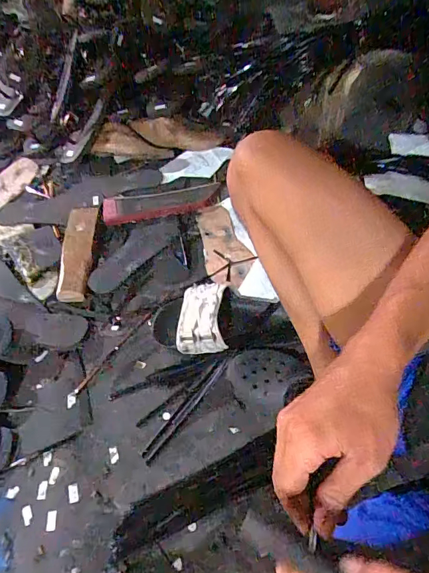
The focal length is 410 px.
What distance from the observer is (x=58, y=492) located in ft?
1.93

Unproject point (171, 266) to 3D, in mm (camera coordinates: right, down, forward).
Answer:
(-79, -37, 764)

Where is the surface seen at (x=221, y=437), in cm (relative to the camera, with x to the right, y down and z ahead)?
(1.0, 22.2, 60.6)

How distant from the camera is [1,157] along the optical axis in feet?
3.37

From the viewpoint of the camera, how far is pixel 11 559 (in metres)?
0.55

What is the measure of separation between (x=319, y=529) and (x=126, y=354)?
46.7 cm

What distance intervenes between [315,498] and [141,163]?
84.0 cm

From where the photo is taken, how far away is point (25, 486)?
0.59 metres

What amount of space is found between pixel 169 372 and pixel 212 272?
19.8 centimetres

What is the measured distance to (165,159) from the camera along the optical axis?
0.97 m

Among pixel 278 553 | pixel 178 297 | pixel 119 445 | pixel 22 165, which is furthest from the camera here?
pixel 22 165

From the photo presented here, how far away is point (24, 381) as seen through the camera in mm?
669

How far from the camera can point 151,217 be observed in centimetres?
82.6

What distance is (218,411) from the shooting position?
62.1cm

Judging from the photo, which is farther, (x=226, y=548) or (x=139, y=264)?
(x=139, y=264)

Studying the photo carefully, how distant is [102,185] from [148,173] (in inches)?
4.74

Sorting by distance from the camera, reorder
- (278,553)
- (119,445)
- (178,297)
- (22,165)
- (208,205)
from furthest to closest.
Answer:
(22,165) > (208,205) > (178,297) > (119,445) > (278,553)

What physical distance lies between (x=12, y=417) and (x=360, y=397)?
57.1cm

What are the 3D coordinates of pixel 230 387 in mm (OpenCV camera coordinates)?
(25, 154, 629)

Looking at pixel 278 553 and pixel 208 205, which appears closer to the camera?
pixel 278 553

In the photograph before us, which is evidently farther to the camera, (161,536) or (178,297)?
(178,297)

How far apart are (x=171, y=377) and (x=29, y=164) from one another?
62.4cm

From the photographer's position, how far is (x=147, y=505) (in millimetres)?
568
